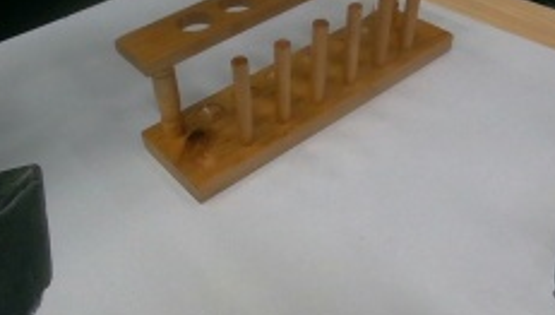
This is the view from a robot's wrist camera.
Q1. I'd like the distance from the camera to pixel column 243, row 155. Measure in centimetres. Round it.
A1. about 32 centimetres

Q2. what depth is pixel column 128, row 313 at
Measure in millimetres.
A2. about 258 millimetres

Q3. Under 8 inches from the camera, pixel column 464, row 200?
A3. no

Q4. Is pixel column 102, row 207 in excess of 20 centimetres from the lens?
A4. yes

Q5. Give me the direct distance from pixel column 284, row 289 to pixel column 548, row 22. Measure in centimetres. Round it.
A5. about 37 centimetres

